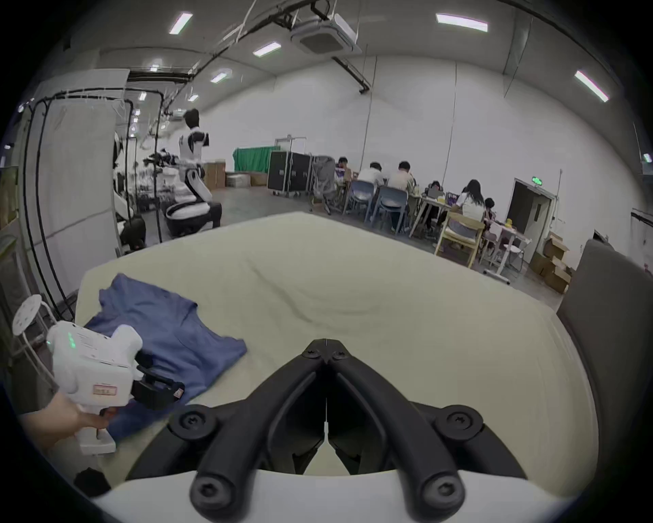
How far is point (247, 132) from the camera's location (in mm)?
7618

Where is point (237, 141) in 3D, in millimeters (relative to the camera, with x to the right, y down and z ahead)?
(-4459, -6015, 7860)

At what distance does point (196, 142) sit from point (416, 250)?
2.40 metres

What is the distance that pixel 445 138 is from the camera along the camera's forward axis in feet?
13.20

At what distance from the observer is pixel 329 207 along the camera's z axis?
3.99m

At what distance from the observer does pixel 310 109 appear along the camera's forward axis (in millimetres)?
5899

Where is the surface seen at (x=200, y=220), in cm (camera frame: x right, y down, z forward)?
(-149.1, -48.6, 195.2)

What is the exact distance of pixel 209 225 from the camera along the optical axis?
6.939 ft

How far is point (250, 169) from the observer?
8064 millimetres

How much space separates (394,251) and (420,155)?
5.26 metres

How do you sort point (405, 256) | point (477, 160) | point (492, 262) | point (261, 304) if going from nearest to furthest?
1. point (261, 304)
2. point (405, 256)
3. point (492, 262)
4. point (477, 160)

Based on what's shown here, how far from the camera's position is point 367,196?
316.2 cm

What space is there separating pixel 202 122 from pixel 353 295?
1158.4 centimetres

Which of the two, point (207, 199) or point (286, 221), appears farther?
point (207, 199)

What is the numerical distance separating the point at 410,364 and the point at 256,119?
10603 millimetres

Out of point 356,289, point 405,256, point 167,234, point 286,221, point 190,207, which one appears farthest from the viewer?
point 167,234

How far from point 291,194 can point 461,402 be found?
253.06 inches

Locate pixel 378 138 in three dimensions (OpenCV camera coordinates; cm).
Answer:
(162.5, -381.1, 509.3)

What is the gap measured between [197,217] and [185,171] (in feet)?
1.92

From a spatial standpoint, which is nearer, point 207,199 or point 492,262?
point 207,199

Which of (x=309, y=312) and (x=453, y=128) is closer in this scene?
(x=309, y=312)

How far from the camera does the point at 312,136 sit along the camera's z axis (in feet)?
20.49

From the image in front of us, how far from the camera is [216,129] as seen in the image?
7.18 m
